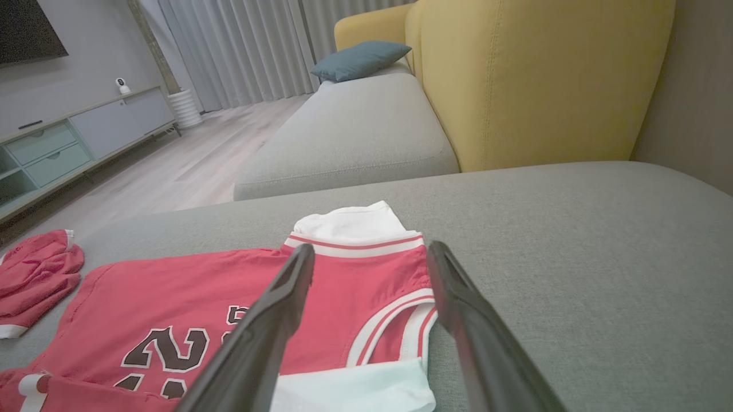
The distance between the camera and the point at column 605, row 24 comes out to 40 cm.
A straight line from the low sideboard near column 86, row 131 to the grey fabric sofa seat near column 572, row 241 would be 288 cm long.
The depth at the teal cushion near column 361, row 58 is 155 cm.
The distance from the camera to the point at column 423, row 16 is 121 cm.
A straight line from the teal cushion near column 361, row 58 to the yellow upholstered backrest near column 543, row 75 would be 134 cm long.
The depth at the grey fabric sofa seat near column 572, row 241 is 28 cm.
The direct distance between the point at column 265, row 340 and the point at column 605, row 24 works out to 61 cm.
